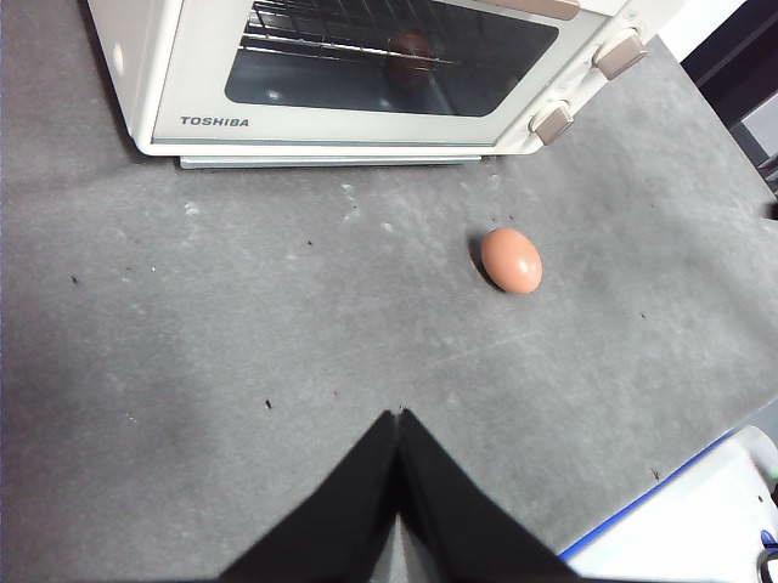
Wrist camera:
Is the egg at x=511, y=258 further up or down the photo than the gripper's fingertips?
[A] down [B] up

[B] up

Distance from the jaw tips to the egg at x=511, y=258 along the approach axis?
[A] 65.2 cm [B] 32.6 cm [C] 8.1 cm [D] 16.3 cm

[B] 32.6 cm

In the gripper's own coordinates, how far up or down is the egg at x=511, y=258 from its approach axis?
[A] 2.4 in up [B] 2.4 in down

[B] 2.4 in down

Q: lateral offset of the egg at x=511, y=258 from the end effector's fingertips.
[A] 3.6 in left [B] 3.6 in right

[B] 3.6 in right

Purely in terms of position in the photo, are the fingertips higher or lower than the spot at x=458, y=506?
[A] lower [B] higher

[B] higher

